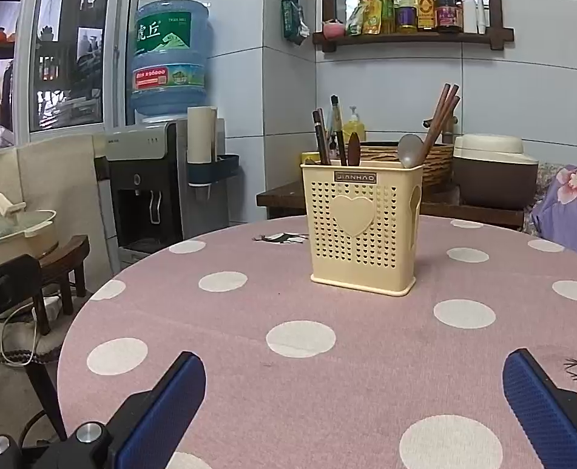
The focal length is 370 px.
Looking through the camera, the spoon seen at (409, 150) is about 426 mm away.
The straight-line distance between the spot at (247, 187) and the spoon seen at (409, 150) is 902 mm.
The camera sees the spot at (108, 313) at a depth of 438 mm.
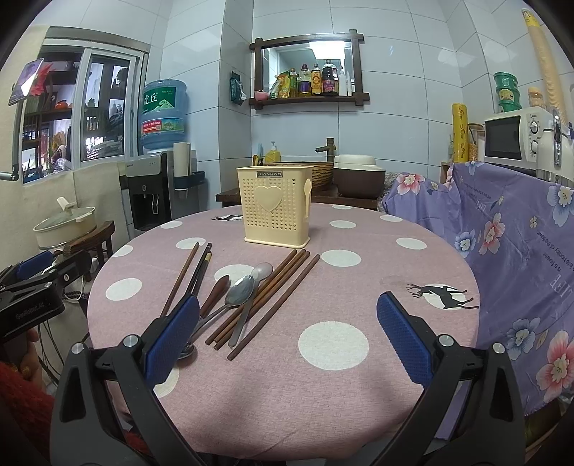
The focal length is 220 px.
Looking through the camera, the cream perforated utensil holder seen at (274, 208) is about 419 mm away.
The straight-line distance between the cream perforated utensil holder seen at (274, 208) and the round pink polka-dot table seen at (359, 287) is 216 mm.
The camera sees the round pink polka-dot table seen at (359, 287) at a depth of 294 mm.
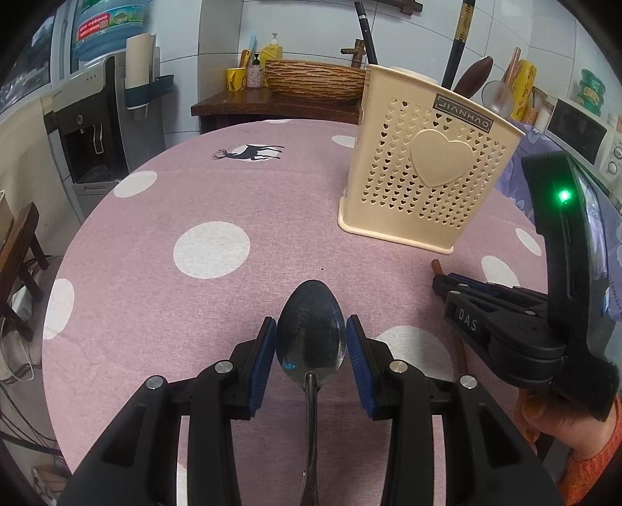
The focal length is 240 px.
Looking through the camera, the pink dotted tablecloth seen at (175, 202) is about 234 mm away.
The straight-line distance between the pink dotted tablecloth seen at (175, 202) and the spot at (448, 165) is 276 mm.
The camera sees the metal spoon seen at (311, 323) at a depth of 113 mm.
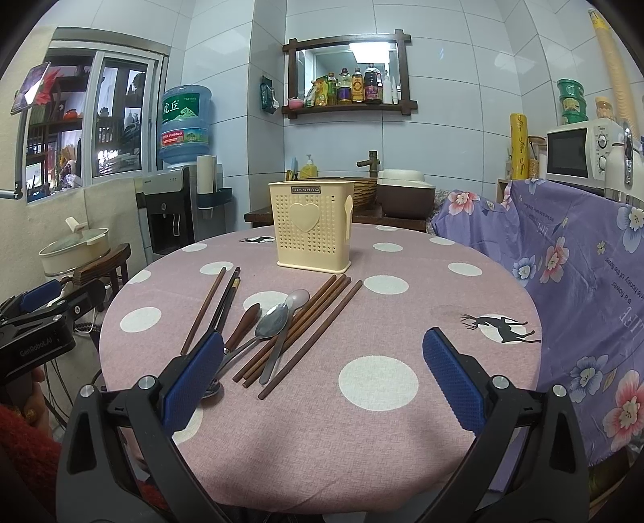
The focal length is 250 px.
Looking through the camera, the cream utensil holder seen at (312, 225) is about 414 mm away.
The straight-line distance between the spot at (298, 219) and the spot at (280, 66) is 1383 mm.
The camera sees the bench seen at (403, 439) at a depth of 138 mm.
